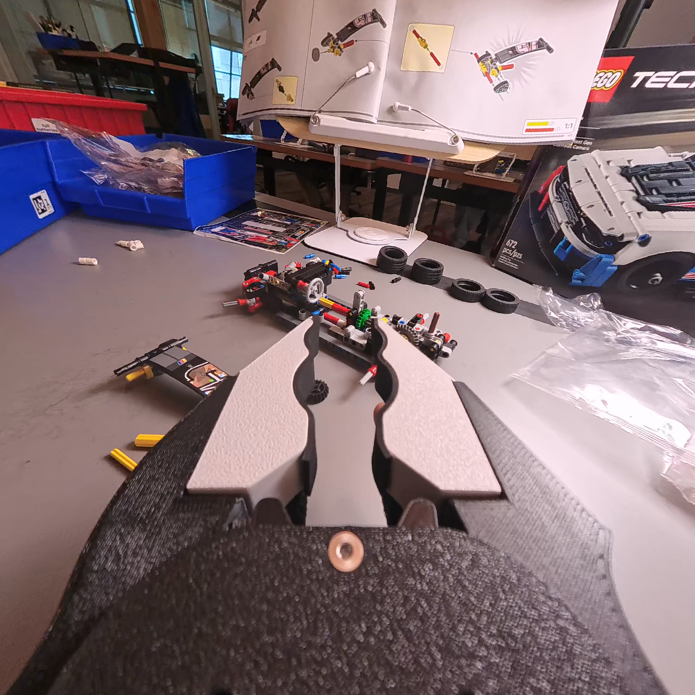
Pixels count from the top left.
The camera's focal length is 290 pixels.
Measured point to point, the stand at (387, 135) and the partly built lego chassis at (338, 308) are 26cm apart.
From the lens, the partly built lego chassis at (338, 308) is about 29cm away.
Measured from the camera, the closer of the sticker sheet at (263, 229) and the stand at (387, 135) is the stand.
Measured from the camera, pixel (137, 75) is 268cm away.
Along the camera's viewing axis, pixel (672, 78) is 30cm out.
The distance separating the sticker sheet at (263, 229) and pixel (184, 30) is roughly 668cm.
